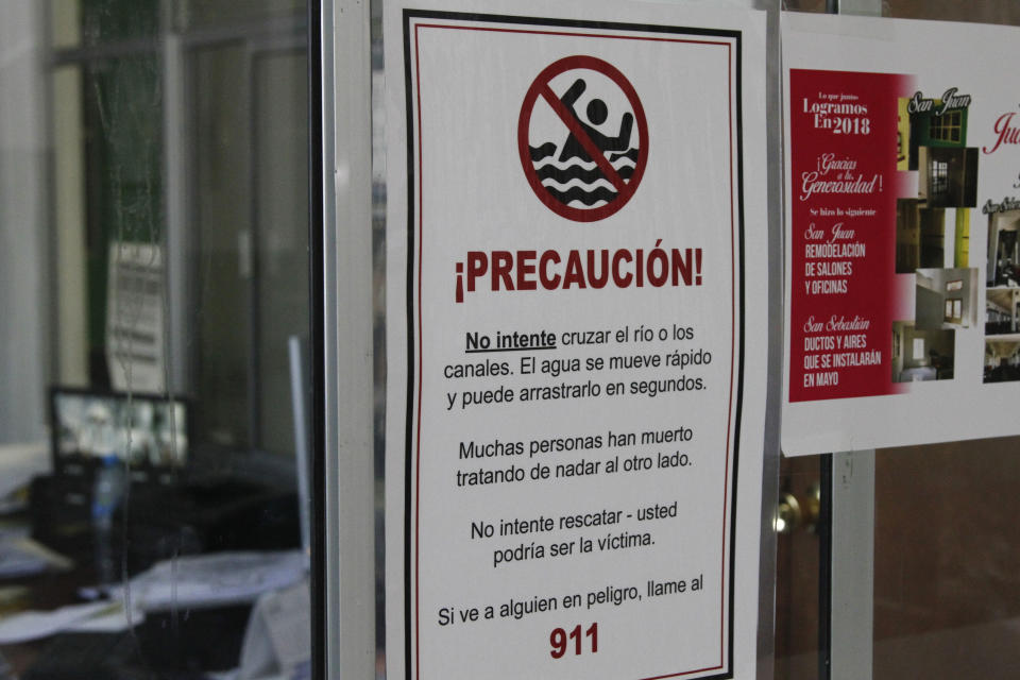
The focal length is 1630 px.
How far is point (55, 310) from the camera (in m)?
3.40
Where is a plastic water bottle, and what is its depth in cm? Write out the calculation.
Position in the image: (105, 514)
Edges: (101, 584), (109, 454)
Size in the image = √((109 - 101)² + (584 - 454)²) = 130 px
True size ≈ 21.0 cm
Depth = focal length × true size / size in the image = 1630 × 21.0 / 130 = 263.3 cm
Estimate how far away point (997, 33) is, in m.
1.41
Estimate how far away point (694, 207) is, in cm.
130.8
